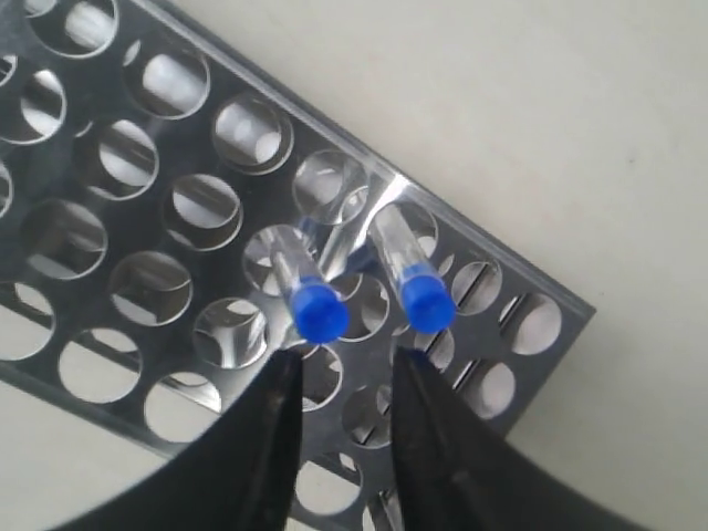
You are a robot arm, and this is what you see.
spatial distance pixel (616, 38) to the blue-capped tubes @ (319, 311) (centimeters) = 22
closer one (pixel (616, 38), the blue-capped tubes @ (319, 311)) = blue-capped tubes @ (319, 311)
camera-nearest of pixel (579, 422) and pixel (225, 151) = pixel (225, 151)
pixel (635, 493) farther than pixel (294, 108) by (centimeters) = 16
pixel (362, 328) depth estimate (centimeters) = 17
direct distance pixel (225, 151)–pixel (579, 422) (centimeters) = 24
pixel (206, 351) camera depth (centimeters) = 16
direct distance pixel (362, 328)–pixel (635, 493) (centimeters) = 24
